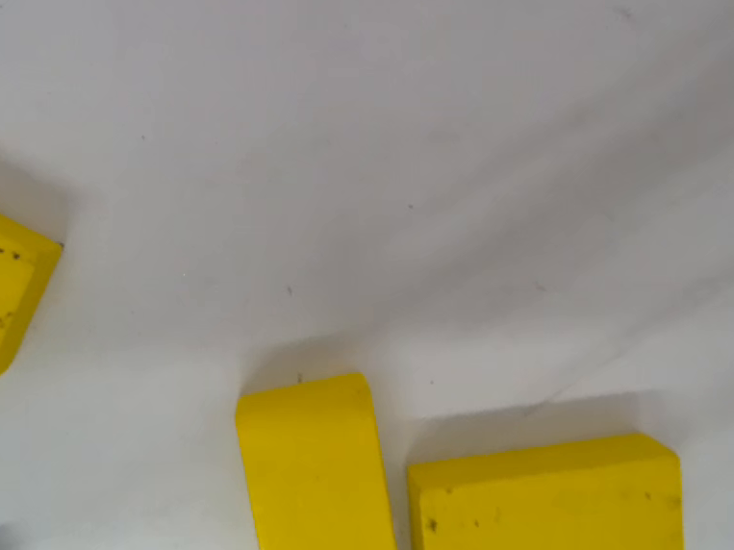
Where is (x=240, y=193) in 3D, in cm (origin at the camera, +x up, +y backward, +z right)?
(1.8, -14.6, -3.0)

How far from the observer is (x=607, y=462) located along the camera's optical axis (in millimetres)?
154

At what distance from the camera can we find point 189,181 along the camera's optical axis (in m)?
0.144

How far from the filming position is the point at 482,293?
0.520 feet

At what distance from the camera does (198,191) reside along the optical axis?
14.4 centimetres

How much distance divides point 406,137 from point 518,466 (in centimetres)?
7.6

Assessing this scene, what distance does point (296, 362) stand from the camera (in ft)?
0.499

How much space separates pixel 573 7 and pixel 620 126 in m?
0.028

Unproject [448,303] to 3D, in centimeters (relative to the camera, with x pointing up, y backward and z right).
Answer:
(-0.6, -15.7, 1.9)

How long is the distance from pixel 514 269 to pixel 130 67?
99 mm

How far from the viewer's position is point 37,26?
5.31 inches

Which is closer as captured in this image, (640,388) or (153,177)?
(153,177)

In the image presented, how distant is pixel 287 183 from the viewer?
148 mm

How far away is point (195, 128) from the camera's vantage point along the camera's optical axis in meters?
0.143

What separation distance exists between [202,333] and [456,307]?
6.1 cm

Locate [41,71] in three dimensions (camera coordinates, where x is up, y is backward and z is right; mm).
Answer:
(42, -136, -72)

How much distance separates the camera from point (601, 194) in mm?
162

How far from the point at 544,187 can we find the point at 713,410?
6.9cm

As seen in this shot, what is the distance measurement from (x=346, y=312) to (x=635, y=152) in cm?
7.8

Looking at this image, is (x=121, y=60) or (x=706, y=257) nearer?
(x=121, y=60)
